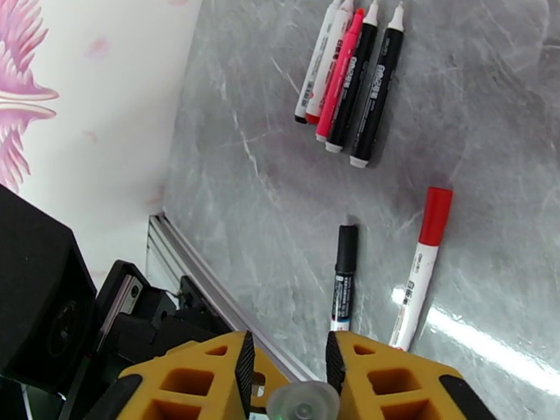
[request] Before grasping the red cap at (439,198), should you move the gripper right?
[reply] yes
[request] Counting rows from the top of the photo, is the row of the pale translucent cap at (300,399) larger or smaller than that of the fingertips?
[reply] larger
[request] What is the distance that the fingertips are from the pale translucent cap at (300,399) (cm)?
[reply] 2.6 centimetres
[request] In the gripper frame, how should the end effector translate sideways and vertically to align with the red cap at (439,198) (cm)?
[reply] right: 9.7 centimetres / down: 2.8 centimetres
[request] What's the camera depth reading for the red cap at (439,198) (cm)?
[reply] 21.2 centimetres
